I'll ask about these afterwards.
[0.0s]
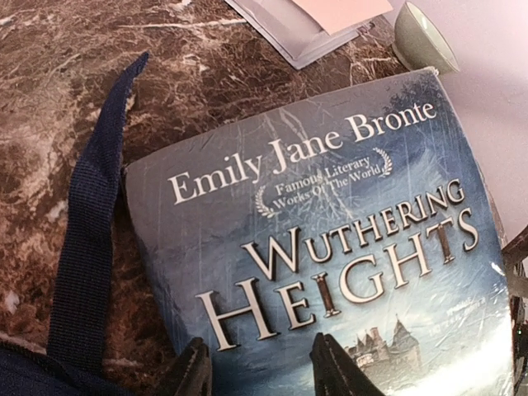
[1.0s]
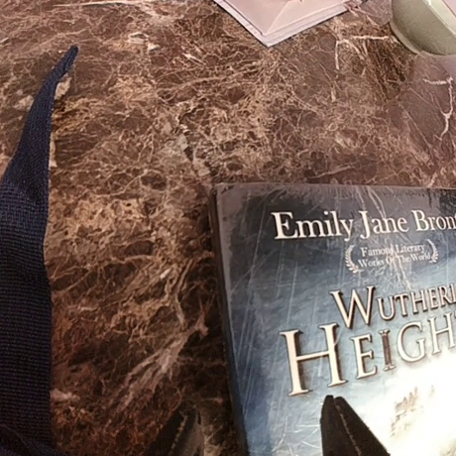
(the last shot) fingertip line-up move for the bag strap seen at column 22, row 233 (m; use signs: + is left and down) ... [+0.086, -0.046]
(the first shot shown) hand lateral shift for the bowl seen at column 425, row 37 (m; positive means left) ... -0.196
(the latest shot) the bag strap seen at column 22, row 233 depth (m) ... 0.101
